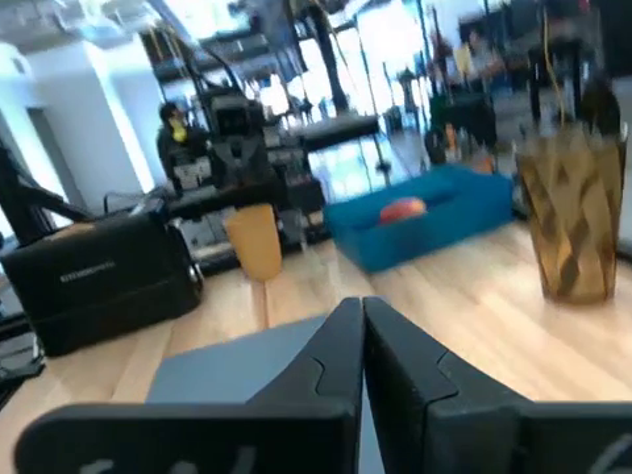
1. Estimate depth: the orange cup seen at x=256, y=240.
64.8 cm
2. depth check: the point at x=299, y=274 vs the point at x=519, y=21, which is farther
The point at x=519, y=21
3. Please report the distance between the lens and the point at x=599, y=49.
415.7 cm
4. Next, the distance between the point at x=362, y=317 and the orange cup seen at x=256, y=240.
56.5 cm
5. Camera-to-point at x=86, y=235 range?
57.3 cm
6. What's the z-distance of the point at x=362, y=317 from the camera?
9.1 cm
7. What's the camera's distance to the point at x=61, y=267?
57.2 cm
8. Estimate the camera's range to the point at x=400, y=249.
58.3 cm
